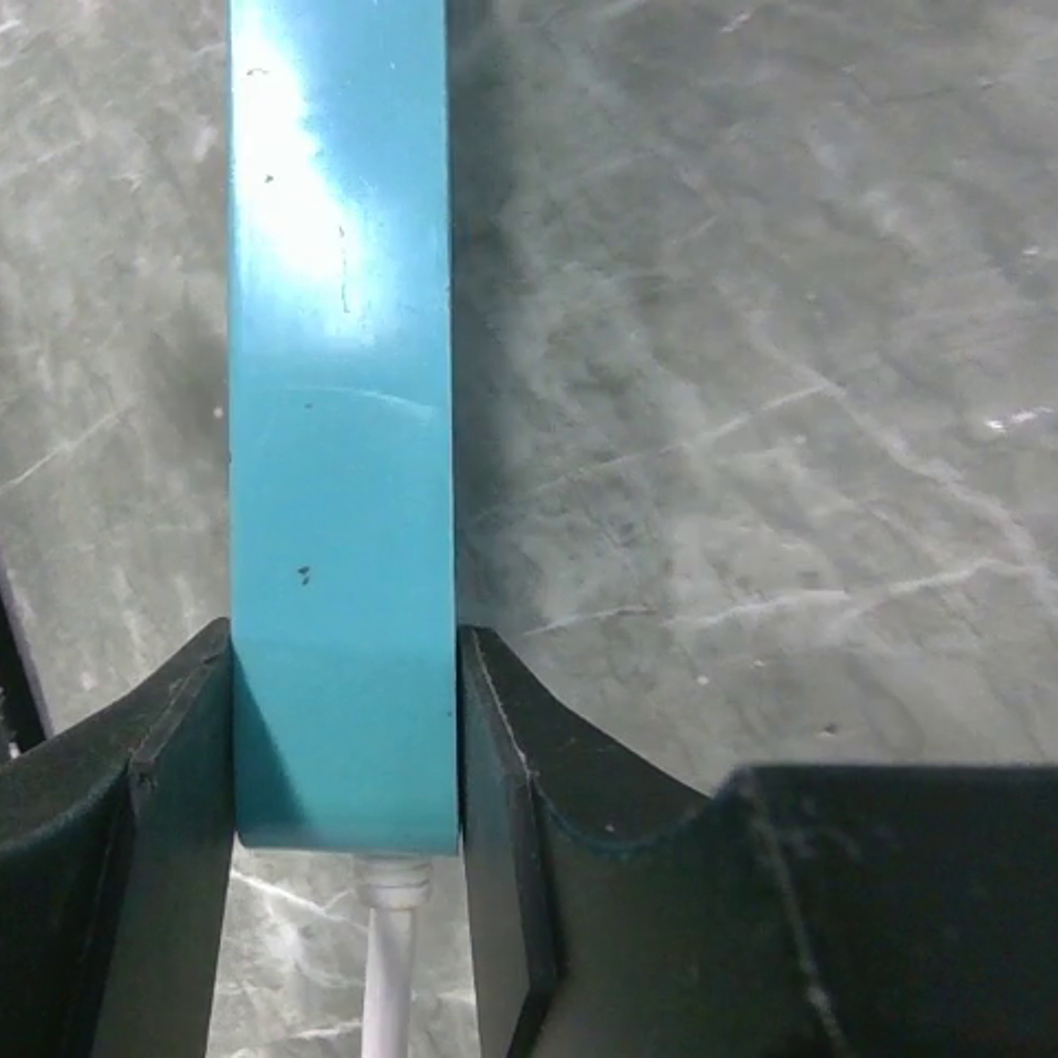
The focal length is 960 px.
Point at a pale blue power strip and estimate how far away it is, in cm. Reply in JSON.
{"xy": [340, 384], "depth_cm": 12.8}
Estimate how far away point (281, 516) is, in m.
0.128
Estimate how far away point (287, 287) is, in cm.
12.9
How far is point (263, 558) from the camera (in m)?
0.129
